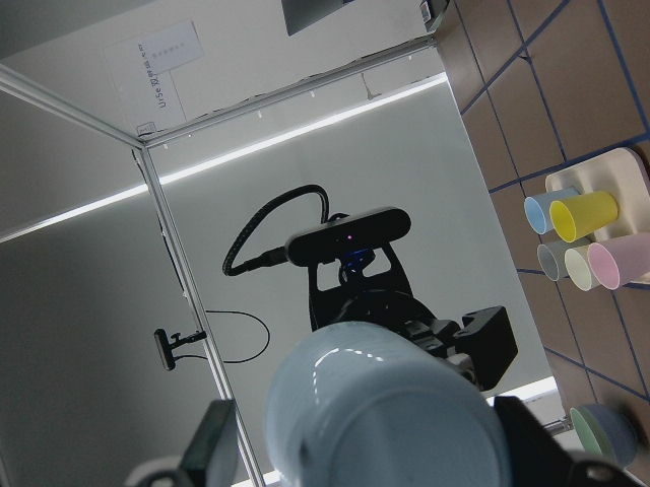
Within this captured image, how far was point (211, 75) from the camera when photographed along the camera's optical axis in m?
2.55

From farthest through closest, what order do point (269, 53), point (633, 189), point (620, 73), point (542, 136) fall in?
point (269, 53), point (542, 136), point (633, 189), point (620, 73)

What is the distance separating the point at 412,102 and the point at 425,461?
234.4 centimetres

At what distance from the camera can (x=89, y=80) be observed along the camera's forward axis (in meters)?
2.59

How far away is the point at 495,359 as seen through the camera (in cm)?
29.0

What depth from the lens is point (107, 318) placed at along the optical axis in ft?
7.84

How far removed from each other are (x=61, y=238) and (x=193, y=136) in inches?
56.83

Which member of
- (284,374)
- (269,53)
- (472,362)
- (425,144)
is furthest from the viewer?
(269,53)

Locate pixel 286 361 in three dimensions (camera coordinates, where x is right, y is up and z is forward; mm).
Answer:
(-17, -49, 199)

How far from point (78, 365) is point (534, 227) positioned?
2.32 meters

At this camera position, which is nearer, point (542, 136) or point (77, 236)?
point (542, 136)

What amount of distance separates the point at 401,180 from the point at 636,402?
1537 millimetres

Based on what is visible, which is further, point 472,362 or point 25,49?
point 25,49

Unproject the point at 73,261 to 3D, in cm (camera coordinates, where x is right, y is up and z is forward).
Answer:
(-128.9, -8.3, 240.4)

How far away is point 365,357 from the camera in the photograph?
0.15 m

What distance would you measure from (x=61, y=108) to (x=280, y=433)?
102.0cm

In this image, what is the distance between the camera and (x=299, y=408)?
153 millimetres

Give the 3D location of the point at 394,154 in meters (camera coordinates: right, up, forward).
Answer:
(0.336, 0.445, 2.320)

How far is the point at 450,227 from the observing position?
7.596ft

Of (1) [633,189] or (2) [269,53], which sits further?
(2) [269,53]

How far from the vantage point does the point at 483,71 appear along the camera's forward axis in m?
1.08

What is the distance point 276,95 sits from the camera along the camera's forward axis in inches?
53.14

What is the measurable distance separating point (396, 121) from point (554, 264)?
1.53 meters
